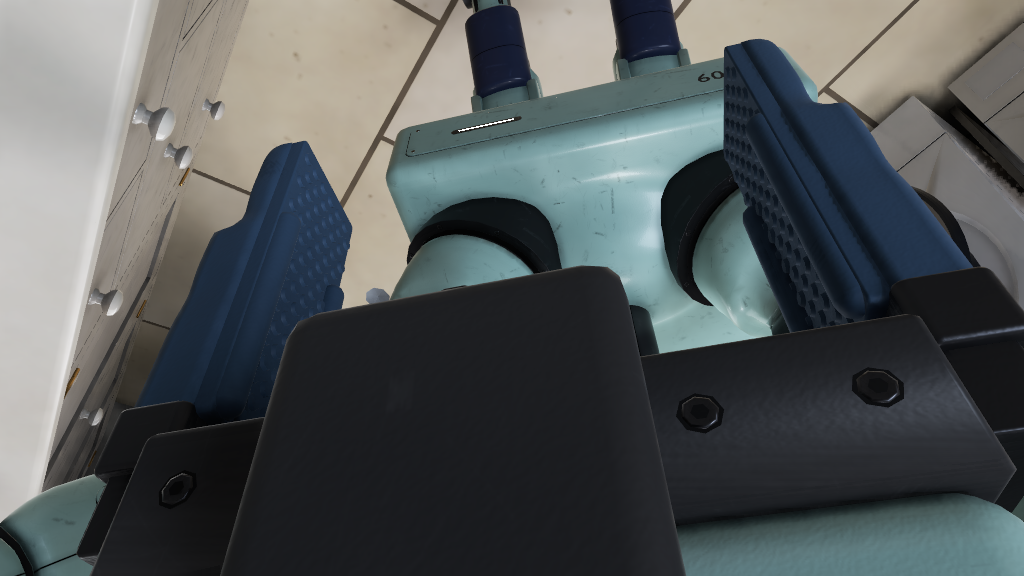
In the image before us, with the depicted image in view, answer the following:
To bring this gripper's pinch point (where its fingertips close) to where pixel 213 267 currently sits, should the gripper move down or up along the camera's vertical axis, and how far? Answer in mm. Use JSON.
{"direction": "down", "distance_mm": 30}

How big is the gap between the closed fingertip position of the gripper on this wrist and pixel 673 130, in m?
0.426

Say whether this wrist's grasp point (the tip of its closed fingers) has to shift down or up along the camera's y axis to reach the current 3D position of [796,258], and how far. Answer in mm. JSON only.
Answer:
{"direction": "down", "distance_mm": 29}

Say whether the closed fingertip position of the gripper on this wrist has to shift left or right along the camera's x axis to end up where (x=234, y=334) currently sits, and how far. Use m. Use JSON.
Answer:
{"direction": "left", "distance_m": 0.048}

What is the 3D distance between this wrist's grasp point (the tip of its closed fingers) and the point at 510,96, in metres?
0.663

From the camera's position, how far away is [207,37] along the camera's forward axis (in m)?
0.905

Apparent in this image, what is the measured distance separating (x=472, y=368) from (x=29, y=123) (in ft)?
1.941

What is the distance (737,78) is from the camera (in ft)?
0.431

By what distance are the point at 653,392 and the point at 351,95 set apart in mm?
1522

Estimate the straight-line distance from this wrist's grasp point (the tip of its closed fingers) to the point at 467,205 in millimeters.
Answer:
432

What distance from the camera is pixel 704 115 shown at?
0.540 metres

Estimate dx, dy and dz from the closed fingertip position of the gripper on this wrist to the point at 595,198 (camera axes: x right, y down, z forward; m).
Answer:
(0.073, -0.046, 0.428)

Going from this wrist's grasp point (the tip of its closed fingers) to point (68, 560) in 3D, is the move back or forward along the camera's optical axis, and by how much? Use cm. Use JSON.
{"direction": "forward", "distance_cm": 14.0}

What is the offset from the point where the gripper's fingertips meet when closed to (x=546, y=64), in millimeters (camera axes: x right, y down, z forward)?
(75, -460, 1280)

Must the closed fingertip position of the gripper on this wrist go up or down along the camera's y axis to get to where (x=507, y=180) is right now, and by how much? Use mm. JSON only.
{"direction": "up", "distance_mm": 62}

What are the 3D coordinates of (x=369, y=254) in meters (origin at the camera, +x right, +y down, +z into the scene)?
(-0.400, -0.094, 1.823)

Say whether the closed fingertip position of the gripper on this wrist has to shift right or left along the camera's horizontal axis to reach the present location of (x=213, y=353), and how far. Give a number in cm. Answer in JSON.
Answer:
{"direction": "left", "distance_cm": 5.1}

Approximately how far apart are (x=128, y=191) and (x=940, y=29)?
1585 millimetres

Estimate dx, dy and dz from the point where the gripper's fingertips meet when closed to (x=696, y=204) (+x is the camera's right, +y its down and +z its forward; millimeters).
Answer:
(153, -36, 388)

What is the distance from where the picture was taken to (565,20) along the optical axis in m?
1.366
